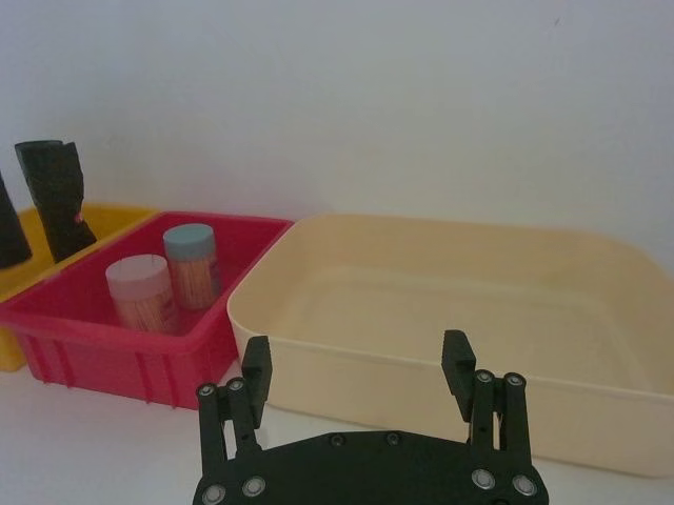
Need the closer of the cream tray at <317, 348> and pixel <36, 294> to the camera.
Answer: The cream tray at <317, 348> is closest.
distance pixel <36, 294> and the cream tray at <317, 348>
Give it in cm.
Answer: About 25.2 centimeters apart.
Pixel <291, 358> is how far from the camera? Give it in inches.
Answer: Roughly 11.5 inches from the viewpoint.
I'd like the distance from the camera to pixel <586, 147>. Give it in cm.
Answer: Depth: 40.0 centimeters.
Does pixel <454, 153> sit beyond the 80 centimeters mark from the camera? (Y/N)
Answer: N
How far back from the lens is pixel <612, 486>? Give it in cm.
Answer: 27.4 centimeters or so.
